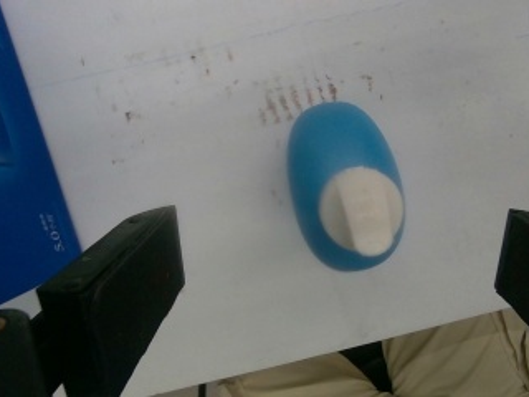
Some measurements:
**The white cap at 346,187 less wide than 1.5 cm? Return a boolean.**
False

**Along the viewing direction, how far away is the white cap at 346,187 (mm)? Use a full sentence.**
Measured from the camera, the white cap at 346,187 is 137 mm away.

